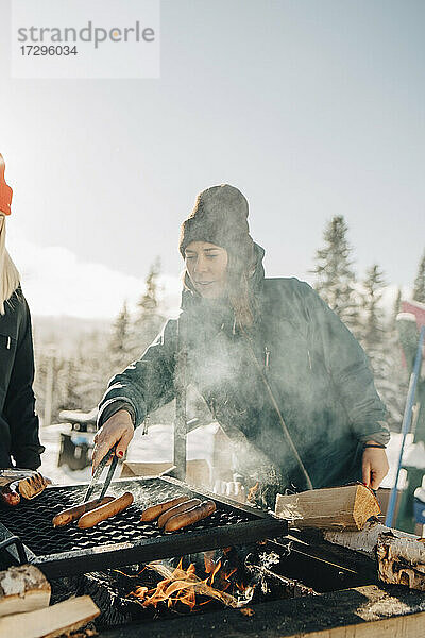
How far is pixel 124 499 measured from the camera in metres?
1.99

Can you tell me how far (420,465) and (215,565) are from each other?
381 cm

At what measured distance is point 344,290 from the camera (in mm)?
24578

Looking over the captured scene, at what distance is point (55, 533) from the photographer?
1.76 m

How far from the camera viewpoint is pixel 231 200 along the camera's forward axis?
9.80 feet

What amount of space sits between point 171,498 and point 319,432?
3.34 feet

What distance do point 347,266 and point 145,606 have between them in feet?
77.1

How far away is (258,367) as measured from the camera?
2936 mm

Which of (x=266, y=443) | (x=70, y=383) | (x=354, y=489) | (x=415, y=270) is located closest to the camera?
(x=354, y=489)

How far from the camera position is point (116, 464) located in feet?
7.28

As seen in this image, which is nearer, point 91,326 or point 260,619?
point 260,619

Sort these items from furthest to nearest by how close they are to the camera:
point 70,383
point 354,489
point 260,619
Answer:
point 70,383, point 354,489, point 260,619

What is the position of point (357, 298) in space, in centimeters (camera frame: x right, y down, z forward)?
(700, -100, 2500)

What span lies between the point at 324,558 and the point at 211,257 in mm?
1603

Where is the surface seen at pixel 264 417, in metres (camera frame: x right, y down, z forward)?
(0.29, 0.55, 2.90)

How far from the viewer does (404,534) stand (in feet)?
6.98

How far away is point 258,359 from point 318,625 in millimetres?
1648

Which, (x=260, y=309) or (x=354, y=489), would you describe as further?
(x=260, y=309)

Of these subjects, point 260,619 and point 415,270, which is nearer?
point 260,619

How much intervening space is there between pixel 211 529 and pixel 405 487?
4415mm

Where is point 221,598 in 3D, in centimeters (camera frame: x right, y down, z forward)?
(3, 97, 180)

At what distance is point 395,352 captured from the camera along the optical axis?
83.0 feet

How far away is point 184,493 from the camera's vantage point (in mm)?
2320
